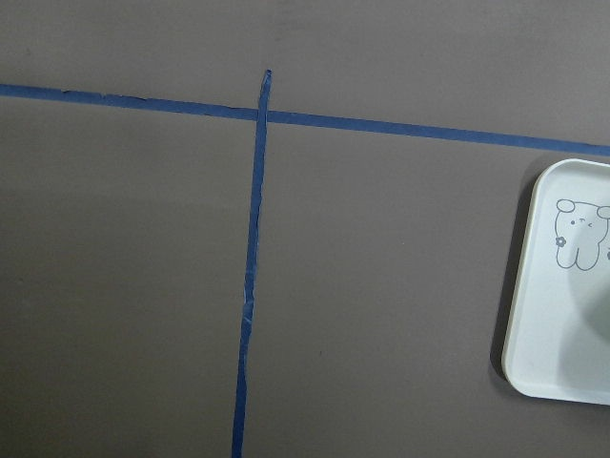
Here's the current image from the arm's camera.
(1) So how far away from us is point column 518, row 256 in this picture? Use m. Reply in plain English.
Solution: Seen from the camera, point column 518, row 256 lies at a depth of 0.41 meters.
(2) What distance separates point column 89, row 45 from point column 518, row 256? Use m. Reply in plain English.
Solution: The distance from point column 89, row 45 to point column 518, row 256 is 0.42 meters.
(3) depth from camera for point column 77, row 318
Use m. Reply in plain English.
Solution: The camera is separated from point column 77, row 318 by 0.39 meters.
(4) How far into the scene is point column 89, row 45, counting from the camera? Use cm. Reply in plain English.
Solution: Point column 89, row 45 is at a depth of 37 centimeters.
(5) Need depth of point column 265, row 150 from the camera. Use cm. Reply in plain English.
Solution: Seen from the camera, point column 265, row 150 lies at a depth of 39 centimeters.
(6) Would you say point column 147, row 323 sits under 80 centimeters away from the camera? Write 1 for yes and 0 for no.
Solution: 1
